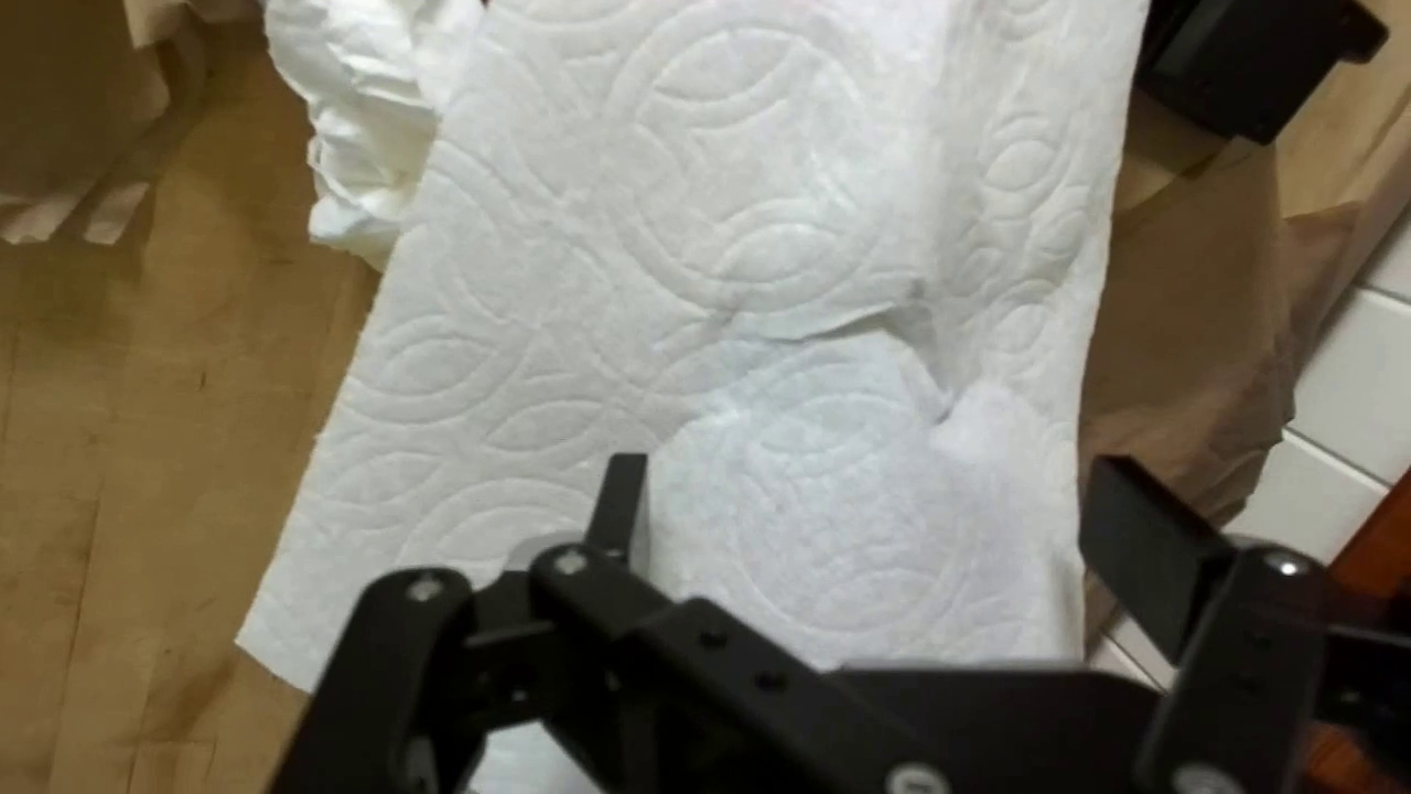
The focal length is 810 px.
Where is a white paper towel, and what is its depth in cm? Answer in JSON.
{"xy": [752, 255], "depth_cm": 15.5}
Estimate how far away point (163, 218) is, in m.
0.210
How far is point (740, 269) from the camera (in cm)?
15.5
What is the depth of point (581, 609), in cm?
10.4
